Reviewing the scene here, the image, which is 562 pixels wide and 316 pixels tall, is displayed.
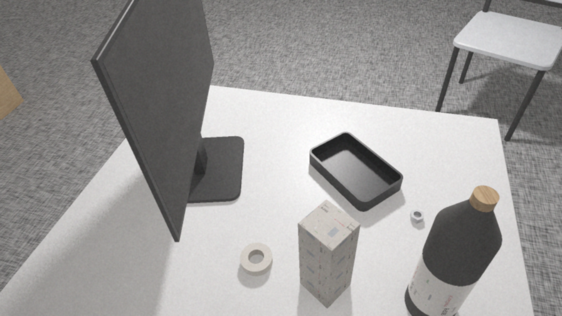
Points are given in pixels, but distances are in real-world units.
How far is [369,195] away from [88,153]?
177.5cm

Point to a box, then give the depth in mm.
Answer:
(327, 251), 559 mm

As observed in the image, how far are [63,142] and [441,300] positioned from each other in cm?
221.3

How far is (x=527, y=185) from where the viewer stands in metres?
1.779

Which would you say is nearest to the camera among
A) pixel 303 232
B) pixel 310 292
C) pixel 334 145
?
pixel 303 232

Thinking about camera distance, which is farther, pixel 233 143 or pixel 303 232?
pixel 233 143

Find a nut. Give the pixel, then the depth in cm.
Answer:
(418, 214), 81.6 cm

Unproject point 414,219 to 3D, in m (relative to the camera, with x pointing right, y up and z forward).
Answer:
(0.284, -0.132, 0.804)

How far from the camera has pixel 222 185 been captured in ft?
2.946

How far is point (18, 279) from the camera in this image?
2.507 feet

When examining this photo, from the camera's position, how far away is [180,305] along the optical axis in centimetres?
70.8

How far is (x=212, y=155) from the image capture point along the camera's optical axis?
0.973 m

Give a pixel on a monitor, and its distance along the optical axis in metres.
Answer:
(168, 105), 0.637 metres

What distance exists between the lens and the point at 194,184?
0.907 metres

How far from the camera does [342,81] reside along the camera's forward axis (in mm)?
2458

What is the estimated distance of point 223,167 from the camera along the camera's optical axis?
0.941 m

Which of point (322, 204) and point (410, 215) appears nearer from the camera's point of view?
point (322, 204)

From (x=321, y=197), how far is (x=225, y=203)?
222 millimetres

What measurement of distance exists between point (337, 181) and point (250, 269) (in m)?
0.281

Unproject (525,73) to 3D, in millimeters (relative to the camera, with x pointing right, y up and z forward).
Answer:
(1561, 538, 2408)
